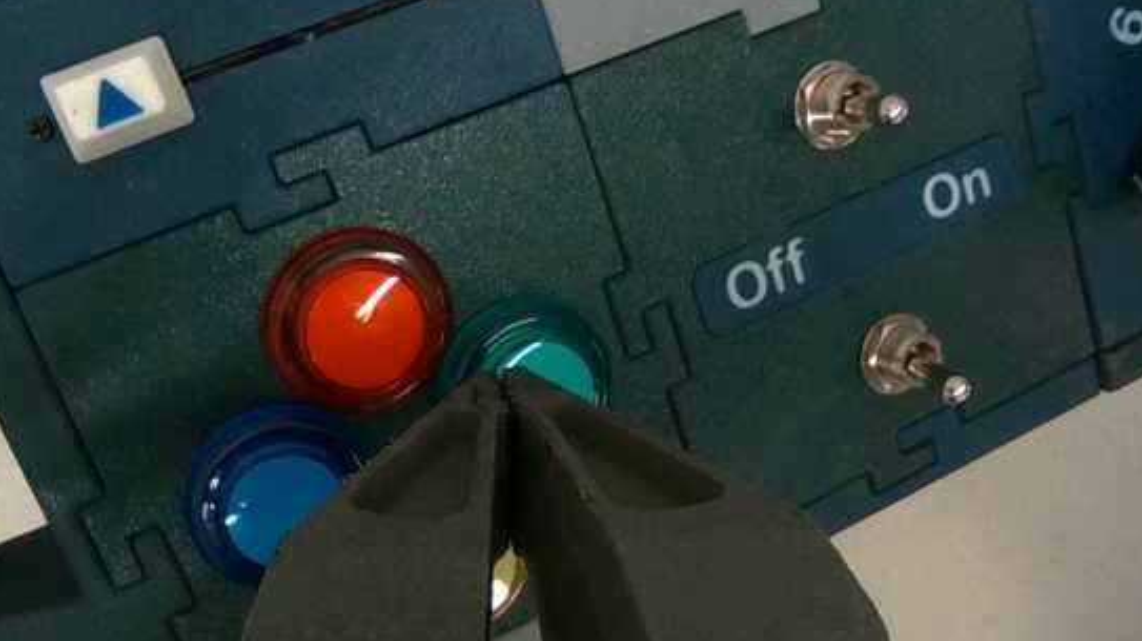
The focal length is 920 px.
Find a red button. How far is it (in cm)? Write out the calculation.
Position in the image: (358, 324)
Edges: (261, 319), (451, 319)
Span in the image = 451 - 261 = 190 px
True span ~ 3.2 cm
Distance = focal length * true span / span in the image = 920 * 3.2 / 190 = 15.5 cm
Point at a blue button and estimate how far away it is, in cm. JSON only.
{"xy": [263, 490], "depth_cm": 14.9}
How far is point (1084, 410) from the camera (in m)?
0.313
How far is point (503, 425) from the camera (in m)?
0.117
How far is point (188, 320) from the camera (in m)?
0.150
